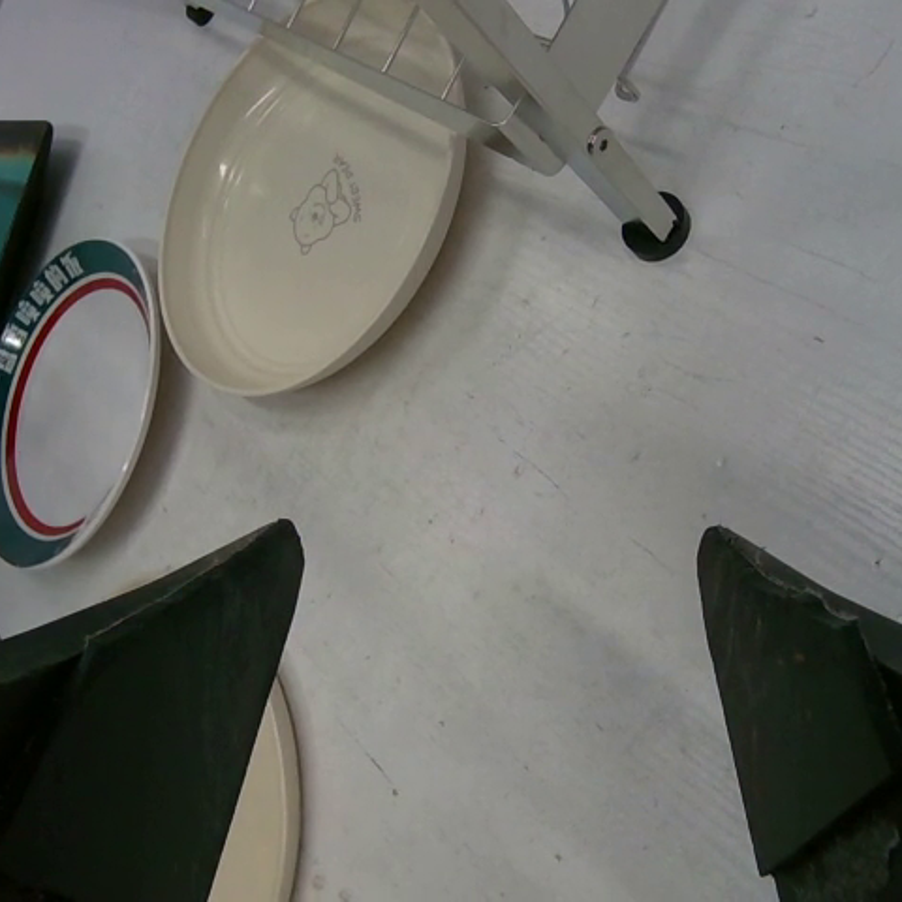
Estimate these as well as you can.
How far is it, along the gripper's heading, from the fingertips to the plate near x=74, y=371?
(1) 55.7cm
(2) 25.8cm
2
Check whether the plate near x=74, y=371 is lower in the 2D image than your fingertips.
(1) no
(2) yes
1
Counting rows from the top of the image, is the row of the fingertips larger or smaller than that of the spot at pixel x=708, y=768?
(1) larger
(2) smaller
2
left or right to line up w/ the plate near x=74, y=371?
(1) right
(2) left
2
